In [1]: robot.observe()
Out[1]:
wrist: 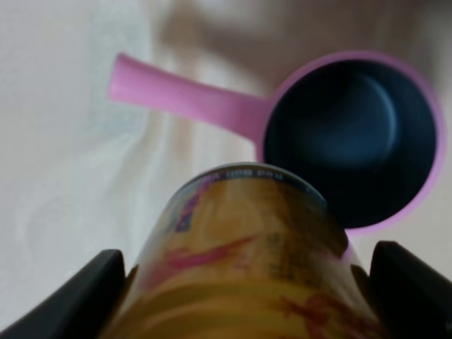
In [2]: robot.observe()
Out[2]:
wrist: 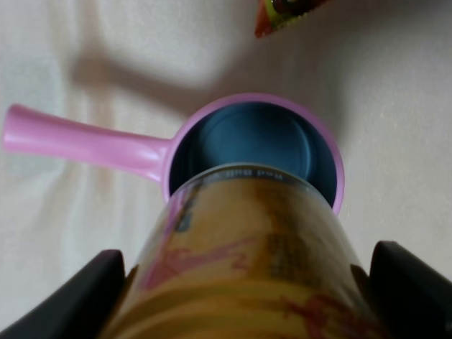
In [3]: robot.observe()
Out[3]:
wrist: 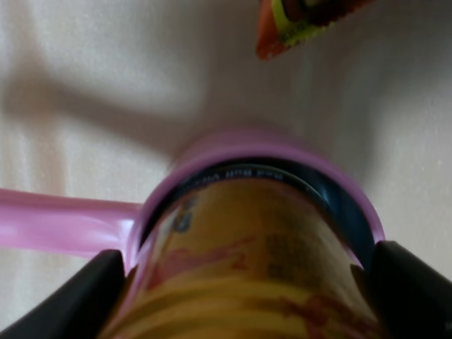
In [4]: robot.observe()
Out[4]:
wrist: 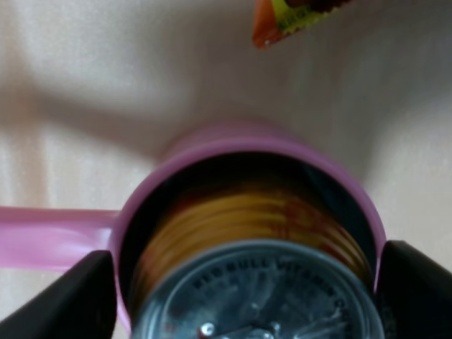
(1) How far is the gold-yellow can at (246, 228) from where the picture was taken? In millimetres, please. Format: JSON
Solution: {"result_mm": 99}
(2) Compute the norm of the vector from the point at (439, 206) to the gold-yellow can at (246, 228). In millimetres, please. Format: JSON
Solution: {"result_mm": 126}
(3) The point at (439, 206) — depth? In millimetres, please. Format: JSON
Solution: {"result_mm": 190}
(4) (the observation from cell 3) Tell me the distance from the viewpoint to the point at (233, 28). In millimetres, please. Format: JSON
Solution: {"result_mm": 176}
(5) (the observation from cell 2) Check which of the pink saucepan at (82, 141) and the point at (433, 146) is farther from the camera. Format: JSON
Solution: {"result": "point at (433, 146)"}
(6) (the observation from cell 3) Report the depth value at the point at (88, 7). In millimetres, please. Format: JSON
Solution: {"result_mm": 174}
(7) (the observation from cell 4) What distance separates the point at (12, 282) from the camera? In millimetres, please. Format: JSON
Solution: {"result_mm": 200}
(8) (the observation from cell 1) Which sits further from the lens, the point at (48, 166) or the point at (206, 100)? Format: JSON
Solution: {"result": "point at (48, 166)"}
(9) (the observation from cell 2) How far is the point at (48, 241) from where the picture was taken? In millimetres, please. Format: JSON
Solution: {"result_mm": 279}
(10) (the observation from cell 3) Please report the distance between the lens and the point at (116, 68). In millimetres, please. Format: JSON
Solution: {"result_mm": 180}
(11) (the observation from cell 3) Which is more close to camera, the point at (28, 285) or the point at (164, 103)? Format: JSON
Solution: {"result": "point at (164, 103)"}
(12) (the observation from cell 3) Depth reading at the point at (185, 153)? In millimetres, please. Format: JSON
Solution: {"result_mm": 183}
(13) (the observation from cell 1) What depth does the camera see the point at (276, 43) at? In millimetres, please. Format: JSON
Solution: {"result_mm": 249}
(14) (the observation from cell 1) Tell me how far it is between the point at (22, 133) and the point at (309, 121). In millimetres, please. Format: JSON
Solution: {"result_mm": 176}
